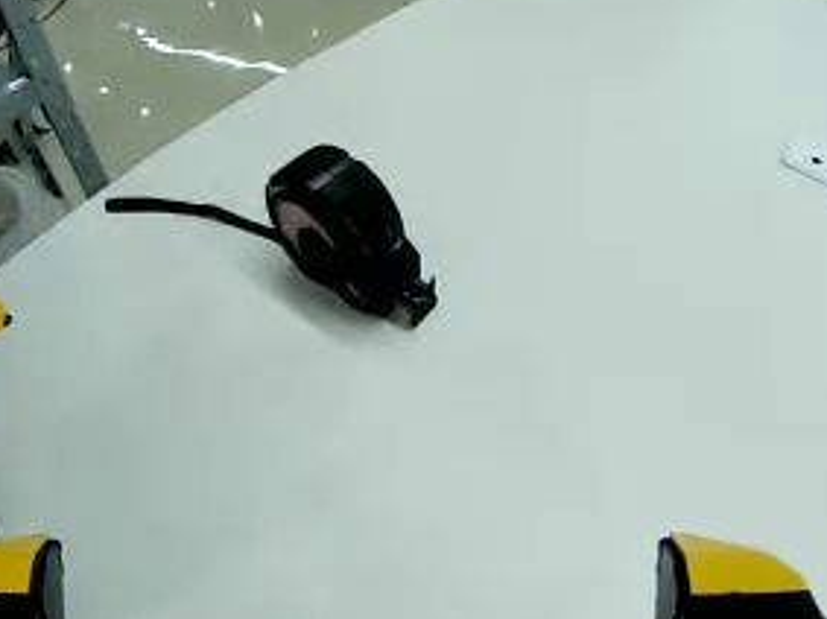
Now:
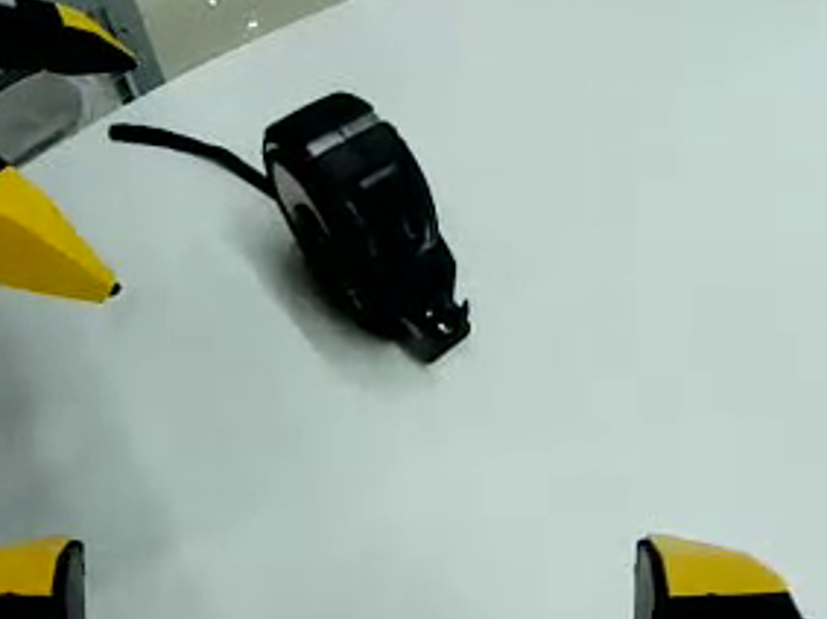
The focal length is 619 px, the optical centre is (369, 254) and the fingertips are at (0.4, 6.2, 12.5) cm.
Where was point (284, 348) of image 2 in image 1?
[299, 342]
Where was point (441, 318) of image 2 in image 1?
[415, 294]
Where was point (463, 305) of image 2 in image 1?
[429, 282]
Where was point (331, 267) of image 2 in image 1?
[333, 271]
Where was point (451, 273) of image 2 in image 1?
[415, 260]
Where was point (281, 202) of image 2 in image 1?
[281, 233]
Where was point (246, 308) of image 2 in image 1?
[266, 316]
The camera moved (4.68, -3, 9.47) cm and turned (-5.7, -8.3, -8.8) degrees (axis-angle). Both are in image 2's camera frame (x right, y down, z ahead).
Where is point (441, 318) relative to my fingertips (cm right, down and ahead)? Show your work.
In image 1: (415, 294)
Lens distortion: small
Corrected for the turn = (415, 294) rotated by (5.7, 8.3, 8.8) degrees = (504, 246)
Parallax in y = 246 − 318 = -72 px
Pixels from centre = 246 − 254 = -8 px
Depth = (focal length × move down − pixels from centre × move ahead) / parallax = (619 × (-3) − (-8) × 9.47) / (-72) = (-1857 − (-75.76)) / (-72) = -1781.24 / (-72) = 24.7 cm
Right of the camera = (x − centre x) × depth / focal length = (441 − 369) × 24.7 / 619 = 2.9 cm
Down from the camera = (y − centre y) × depth / focal length = (318 − 254) × 24.7 / 619 = 2.6 cm
From the fingertips = (right, down, depth) − fingertips = (2.9, 2.6, 24.7) − (0.4, 6.2, 12.5) = (2.5, -3.6, 12.2) cm
Is that point where the fingertips would close? no
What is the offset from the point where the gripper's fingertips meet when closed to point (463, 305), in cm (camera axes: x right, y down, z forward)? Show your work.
In image 1: (429, 282)
Lens distortion: small
Corrected for the turn = (429, 282) rotated by (5.7, 8.3, 8.8) degrees = (521, 237)
Parallax in y = 237 − 305 = -68 px
Pixels from centre = 237 − 254 = -17 px
Depth = (focal length × move down − pixels from centre × move ahead) / parallax = (619 × (-3) − (-17) × 9.47) / (-68) = (-1857 − (-160.99)) / (-68) = -1696.01 / (-68) = 24.9 cm
Right of the camera = (x − centre x) × depth / focal length = (463 − 369) × 24.9 / 619 = 3.8 cm
Down from the camera = (y − centre y) × depth / focal length = (305 − 254) × 24.9 / 619 = 2.1 cm
From the fingertips = (right, down, depth) − fingertips = (3.8, 2.1, 24.9) − (0.4, 6.2, 12.5) = (3.4, -4.1, 12.4) cm
Is that point where the fingertips would close? no
